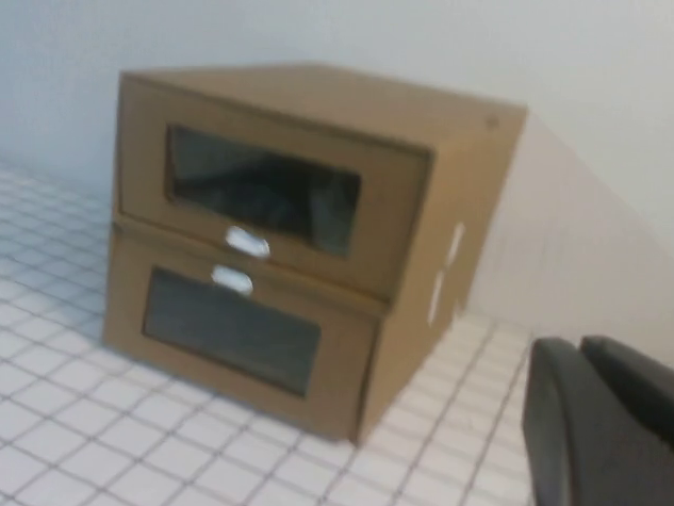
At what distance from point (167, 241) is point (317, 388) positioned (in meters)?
0.181

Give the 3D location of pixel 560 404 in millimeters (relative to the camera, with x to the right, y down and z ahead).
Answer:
(29, 19, 83)

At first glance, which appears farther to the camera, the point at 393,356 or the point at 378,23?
the point at 378,23

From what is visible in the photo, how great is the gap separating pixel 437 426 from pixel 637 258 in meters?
0.310

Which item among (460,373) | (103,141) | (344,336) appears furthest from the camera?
(103,141)

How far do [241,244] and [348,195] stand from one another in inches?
4.19

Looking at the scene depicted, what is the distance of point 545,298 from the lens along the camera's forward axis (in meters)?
0.792

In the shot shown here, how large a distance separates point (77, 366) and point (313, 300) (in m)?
0.251

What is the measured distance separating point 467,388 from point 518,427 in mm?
71

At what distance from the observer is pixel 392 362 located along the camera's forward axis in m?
0.566

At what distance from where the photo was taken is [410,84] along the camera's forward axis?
760 mm

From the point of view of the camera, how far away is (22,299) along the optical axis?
70.1cm

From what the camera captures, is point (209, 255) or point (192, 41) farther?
point (192, 41)

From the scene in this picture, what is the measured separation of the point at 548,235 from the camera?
2.499ft

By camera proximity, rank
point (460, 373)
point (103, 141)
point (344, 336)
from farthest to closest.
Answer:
point (103, 141) → point (460, 373) → point (344, 336)

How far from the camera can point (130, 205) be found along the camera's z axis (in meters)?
0.569

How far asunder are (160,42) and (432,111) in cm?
47.4

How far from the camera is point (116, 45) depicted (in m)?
0.933

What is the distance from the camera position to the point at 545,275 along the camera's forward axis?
0.780 m

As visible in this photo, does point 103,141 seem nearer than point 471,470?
No

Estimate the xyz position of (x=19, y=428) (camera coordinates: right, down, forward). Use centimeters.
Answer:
(-25.4, 14.1, 51.6)

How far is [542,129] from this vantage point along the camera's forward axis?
28.64 inches

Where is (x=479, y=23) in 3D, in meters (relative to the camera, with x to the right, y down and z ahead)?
(0.157, -0.253, 0.721)
